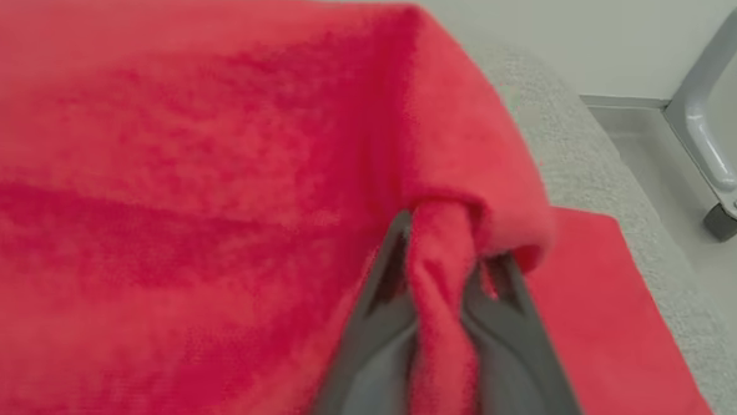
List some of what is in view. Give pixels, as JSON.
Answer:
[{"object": "wheeled frame leg", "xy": [707, 137]}]

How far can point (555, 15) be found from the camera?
0.666 m

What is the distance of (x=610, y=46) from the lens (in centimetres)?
70.6

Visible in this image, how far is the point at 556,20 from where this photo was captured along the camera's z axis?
67.1 centimetres

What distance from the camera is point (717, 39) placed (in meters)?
0.752
